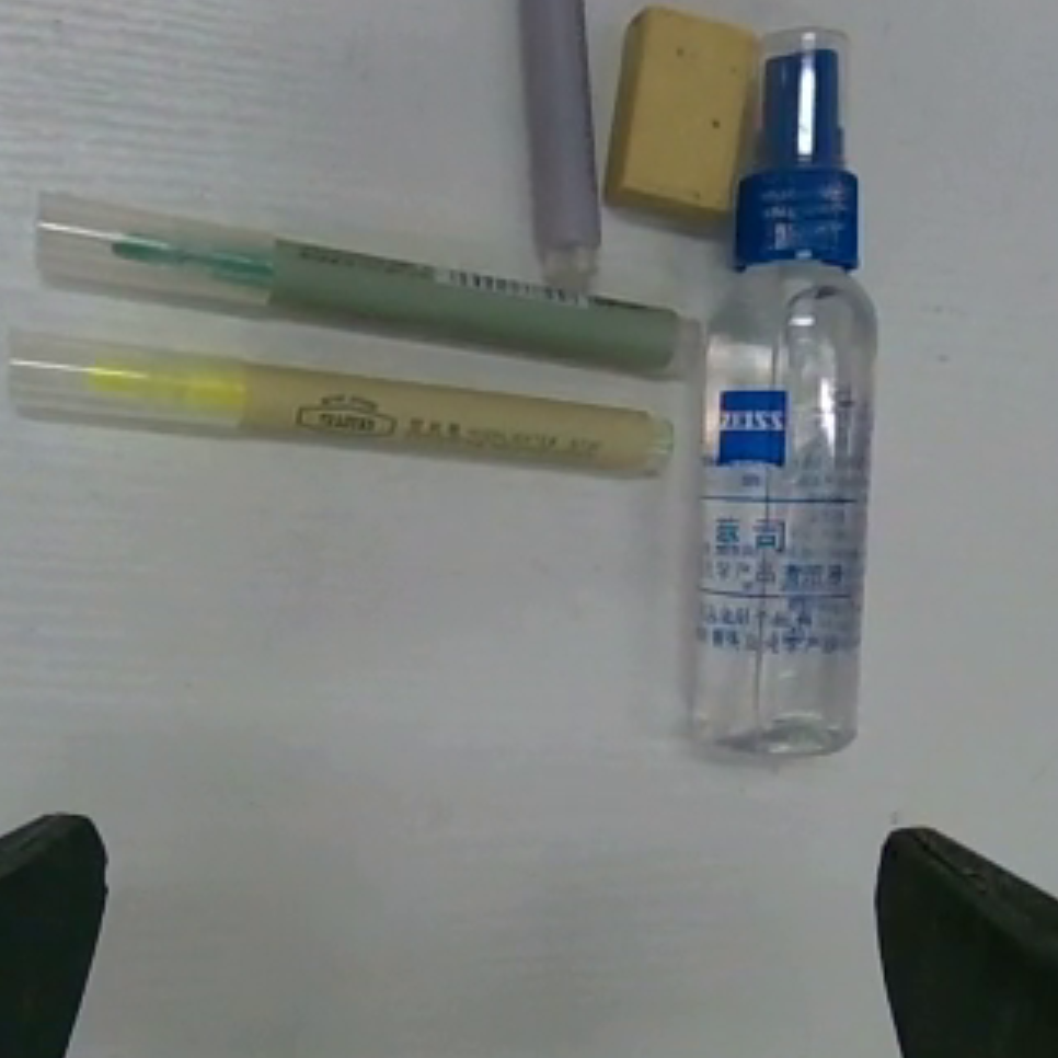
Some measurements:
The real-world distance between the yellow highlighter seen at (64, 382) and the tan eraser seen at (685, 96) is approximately 12.1 cm.
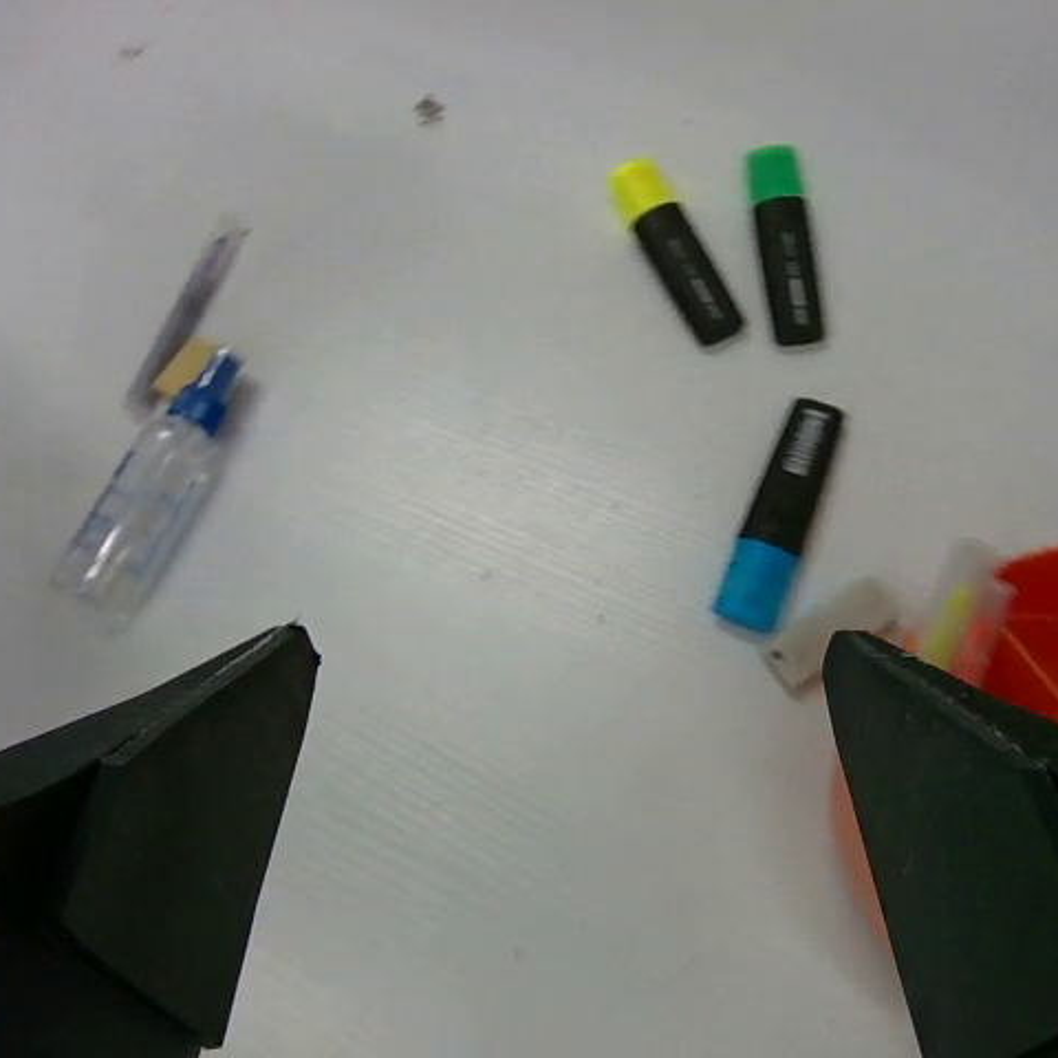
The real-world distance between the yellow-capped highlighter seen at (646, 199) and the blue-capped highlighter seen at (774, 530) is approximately 17.7 cm.
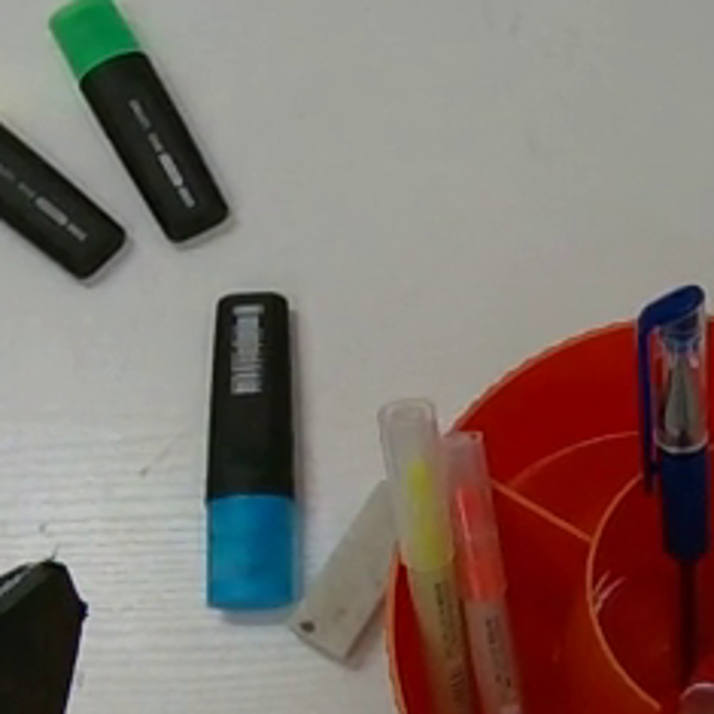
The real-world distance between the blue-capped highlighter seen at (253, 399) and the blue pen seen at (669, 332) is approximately 18.2 cm.
